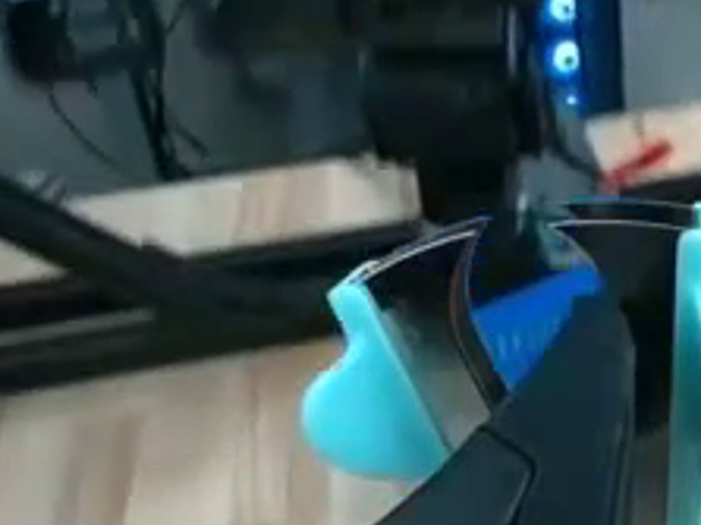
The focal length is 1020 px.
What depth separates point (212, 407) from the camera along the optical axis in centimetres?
52.5

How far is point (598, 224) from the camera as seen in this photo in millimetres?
119

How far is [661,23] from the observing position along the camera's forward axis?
2.802m

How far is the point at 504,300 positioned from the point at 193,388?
0.437m

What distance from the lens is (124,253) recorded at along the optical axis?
530 mm

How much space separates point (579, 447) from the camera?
71 millimetres

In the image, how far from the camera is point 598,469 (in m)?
0.068

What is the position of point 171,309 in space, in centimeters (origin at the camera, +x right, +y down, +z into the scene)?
(-8.4, 2.2, 54.4)

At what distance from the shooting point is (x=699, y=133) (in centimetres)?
64.0

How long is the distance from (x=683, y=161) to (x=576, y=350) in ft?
1.847

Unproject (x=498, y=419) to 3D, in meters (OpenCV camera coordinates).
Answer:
(0.011, 0.012, 0.077)

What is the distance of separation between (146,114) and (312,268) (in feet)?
3.599

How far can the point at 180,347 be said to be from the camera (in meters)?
0.553

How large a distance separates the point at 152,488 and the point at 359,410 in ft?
1.252

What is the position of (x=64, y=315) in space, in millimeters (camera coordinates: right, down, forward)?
(-144, 26, 586)

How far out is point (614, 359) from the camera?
0.284 feet
